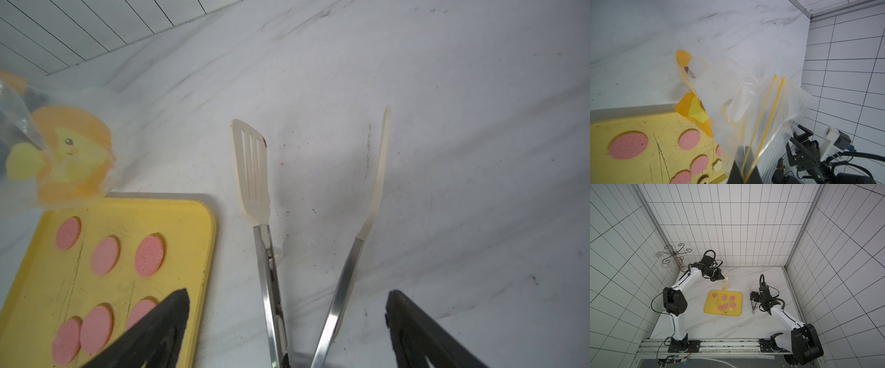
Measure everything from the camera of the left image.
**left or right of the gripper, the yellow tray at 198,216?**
Left

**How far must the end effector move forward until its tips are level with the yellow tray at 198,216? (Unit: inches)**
5.3 in

